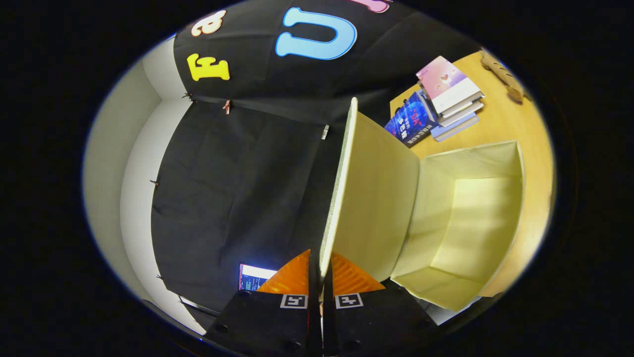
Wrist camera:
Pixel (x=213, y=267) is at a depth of 0.694 meters.
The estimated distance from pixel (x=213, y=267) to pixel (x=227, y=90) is 1.275 meters.
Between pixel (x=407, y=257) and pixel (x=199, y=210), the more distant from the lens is pixel (x=199, y=210).
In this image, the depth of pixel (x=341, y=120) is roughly 0.951 meters.
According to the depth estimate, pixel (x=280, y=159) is 0.924 meters from the camera.
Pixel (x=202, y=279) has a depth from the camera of 0.644 meters.
